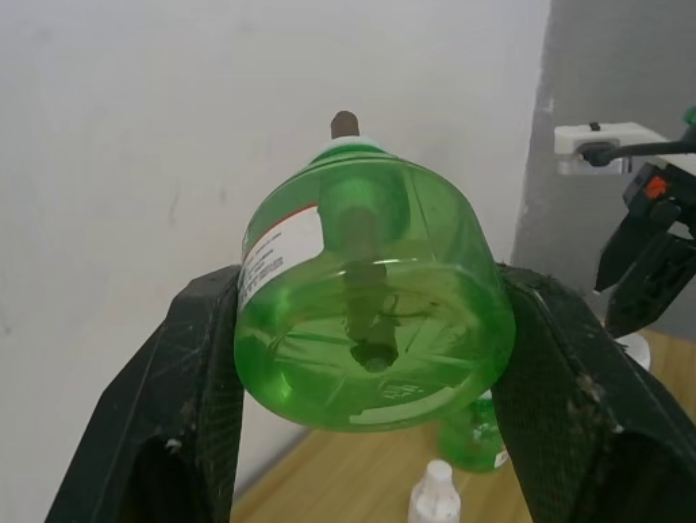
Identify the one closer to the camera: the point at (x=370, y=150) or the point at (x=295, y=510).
The point at (x=370, y=150).
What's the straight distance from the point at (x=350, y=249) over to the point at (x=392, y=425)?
Approximately 3.3 centimetres.
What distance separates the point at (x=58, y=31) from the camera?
Approximately 17.5 centimetres.
